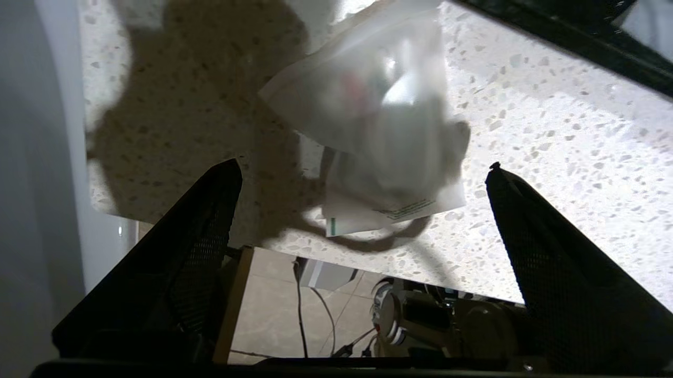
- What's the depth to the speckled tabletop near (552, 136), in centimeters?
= 14.8
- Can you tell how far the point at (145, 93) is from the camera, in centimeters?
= 13.1
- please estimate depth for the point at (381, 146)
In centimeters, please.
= 13.1
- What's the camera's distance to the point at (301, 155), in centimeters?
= 14.8
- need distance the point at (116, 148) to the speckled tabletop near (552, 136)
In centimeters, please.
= 18.8
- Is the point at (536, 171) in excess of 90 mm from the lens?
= Yes
